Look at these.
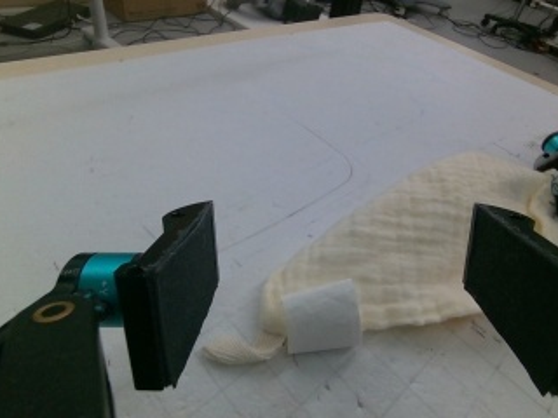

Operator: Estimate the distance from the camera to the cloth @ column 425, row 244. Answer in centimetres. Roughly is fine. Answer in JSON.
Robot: {"value_cm": 18}
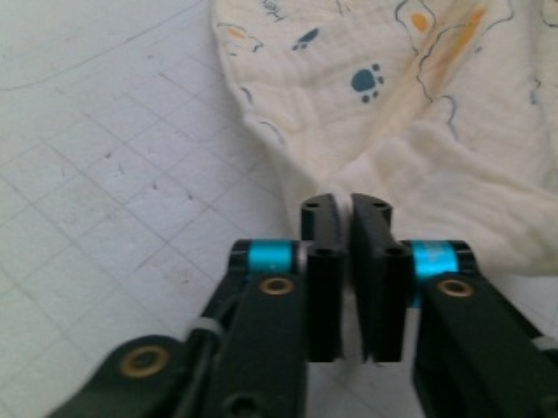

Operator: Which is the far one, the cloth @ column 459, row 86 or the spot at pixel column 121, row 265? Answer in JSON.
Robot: {"value": "cloth @ column 459, row 86"}
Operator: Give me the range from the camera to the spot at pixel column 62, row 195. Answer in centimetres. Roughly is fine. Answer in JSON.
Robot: {"value_cm": 14}
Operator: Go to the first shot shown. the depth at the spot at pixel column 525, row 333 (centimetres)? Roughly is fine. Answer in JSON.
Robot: {"value_cm": 7}
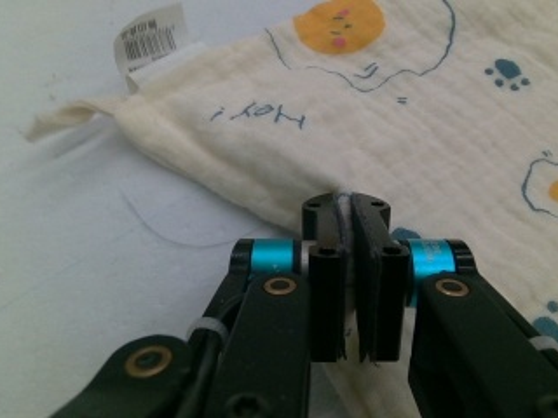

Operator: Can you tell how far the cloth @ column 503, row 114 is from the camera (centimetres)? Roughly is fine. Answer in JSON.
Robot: {"value_cm": 13}
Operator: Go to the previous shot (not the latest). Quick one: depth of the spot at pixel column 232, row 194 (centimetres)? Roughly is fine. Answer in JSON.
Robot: {"value_cm": 15}
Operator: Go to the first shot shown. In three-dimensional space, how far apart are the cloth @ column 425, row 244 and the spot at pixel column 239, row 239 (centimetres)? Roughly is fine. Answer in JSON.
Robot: {"value_cm": 10}
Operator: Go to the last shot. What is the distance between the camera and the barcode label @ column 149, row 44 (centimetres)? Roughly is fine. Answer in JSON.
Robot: {"value_cm": 13}
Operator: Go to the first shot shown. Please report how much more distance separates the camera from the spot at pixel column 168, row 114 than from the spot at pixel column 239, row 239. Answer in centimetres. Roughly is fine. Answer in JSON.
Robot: {"value_cm": 8}
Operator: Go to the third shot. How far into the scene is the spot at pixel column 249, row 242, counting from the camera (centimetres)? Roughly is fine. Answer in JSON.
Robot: {"value_cm": 9}
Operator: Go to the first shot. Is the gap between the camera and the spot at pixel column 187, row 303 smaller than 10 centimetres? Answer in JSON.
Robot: {"value": true}
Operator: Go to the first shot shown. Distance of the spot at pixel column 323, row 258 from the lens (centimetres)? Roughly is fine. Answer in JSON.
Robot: {"value_cm": 18}
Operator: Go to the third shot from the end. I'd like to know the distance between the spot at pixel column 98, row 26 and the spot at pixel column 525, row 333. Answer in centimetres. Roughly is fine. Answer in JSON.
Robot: {"value_cm": 205}
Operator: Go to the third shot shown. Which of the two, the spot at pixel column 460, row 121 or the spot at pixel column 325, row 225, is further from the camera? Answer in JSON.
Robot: {"value": "spot at pixel column 460, row 121"}
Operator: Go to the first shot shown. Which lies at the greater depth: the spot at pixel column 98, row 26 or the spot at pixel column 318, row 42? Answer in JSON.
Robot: {"value": "spot at pixel column 98, row 26"}
